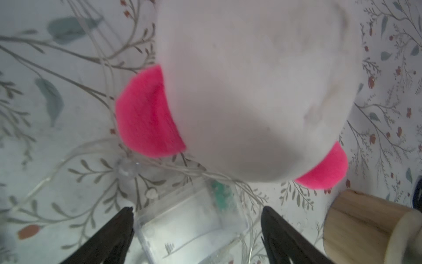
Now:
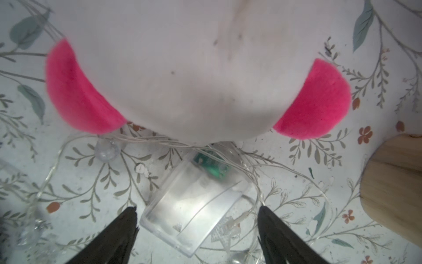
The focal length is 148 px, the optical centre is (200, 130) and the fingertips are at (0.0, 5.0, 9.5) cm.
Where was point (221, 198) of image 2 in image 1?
[220, 231]
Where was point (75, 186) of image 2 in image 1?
[68, 207]
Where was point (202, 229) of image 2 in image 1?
[194, 255]
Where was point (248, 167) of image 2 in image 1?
[247, 204]
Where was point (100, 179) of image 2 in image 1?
[103, 200]
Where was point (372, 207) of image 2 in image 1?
[332, 248]
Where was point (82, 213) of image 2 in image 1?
[67, 241]
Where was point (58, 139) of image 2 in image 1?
[65, 147]
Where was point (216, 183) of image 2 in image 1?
[219, 213]
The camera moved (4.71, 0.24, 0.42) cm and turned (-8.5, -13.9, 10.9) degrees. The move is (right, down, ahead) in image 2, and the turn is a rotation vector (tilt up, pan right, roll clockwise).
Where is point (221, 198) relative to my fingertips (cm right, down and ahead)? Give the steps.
Same point in image 1: (220, 231)
Lens distortion: small
With the camera's turn undone = (220, 231) rotated by (8.5, 13.9, -10.9) degrees = (272, 199)
Shift in x = 272 - 221 = 51 px
Pixels from centre = 272 - 200 = 72 px
Depth = (focal length * move right - pixels from centre * move ahead) / shift = (148 * 4.71 - 72 * 0.42) / 51 = (697.08 - 30.24) / 51 = 666.84 / 51 = 13.1 cm
Right of the camera ~ 1.8 cm
Down from the camera ~ 5.6 cm
Offset = (right, down, depth) - fingertips = (1.8, 5.6, 13.1) - (0.0, 5.0, 9.5) = (1.8, 0.6, 3.6) cm
Is that point where the fingertips would close? no
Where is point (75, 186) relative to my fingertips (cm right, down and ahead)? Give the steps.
Same point in image 1: (68, 207)
Lens distortion: small
With the camera's turn undone = (68, 207) rotated by (8.5, 13.9, -10.9) degrees = (138, 188)
Shift in x = 138 - 75 = 63 px
Pixels from centre = 138 - 200 = -62 px
Depth = (focal length * move right - pixels from centre * move ahead) / shift = (148 * 4.71 - (-62) * 0.42) / 63 = (697.08 - (-26.04)) / 63 = 723.12 / 63 = 11.5 cm
Right of the camera ~ -9.8 cm
Down from the camera ~ 4.1 cm
Offset = (right, down, depth) - fingertips = (-9.8, 4.1, 11.5) - (0.0, 5.0, 9.5) = (-9.8, -0.9, 2.0) cm
Is that point where the fingertips would close? no
